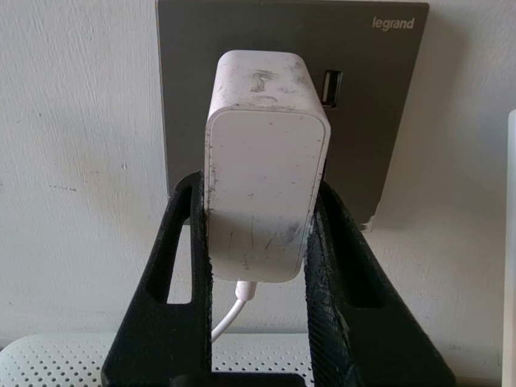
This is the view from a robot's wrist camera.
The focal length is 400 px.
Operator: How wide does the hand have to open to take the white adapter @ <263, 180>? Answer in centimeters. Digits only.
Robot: 3.1
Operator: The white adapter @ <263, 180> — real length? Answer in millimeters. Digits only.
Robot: 75
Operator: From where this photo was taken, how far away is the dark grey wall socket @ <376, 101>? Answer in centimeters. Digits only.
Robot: 14.7
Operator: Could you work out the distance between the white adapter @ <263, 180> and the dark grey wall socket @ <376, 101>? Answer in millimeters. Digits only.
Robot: 68
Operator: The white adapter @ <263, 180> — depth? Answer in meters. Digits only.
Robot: 0.109
